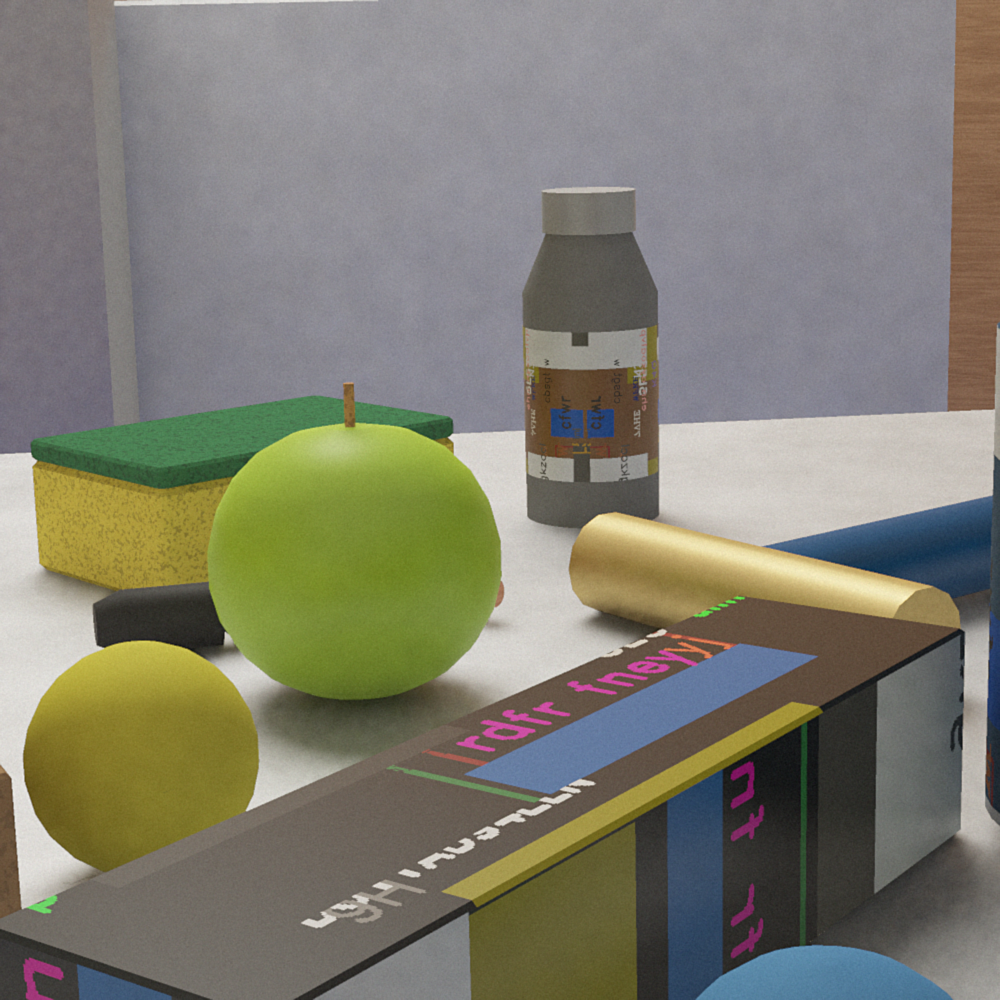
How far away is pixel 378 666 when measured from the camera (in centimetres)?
45.9

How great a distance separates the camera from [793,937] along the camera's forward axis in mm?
336

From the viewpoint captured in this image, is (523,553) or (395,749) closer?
(395,749)

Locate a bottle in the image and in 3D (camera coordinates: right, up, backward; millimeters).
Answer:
(590, 363), at (28, 43, -642)

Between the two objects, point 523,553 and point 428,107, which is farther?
point 428,107

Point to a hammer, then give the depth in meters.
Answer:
(795, 571), 0.489 meters

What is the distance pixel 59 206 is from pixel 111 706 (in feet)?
3.82

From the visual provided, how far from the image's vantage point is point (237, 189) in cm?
182.2

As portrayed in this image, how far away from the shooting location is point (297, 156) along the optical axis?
182.3 centimetres

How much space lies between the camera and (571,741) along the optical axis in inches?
12.70

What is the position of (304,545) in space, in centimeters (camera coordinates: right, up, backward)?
(-4.3, -1.0, -45.0)

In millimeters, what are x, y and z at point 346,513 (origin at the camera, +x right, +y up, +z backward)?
(-34, -3, -451)

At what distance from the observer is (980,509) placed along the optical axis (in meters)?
0.55

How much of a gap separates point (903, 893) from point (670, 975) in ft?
0.24

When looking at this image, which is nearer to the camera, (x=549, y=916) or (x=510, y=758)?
(x=549, y=916)

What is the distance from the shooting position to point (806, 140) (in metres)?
1.88

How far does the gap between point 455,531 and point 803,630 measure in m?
0.10

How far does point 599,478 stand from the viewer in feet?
2.13

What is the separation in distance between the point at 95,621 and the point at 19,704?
4.0 cm
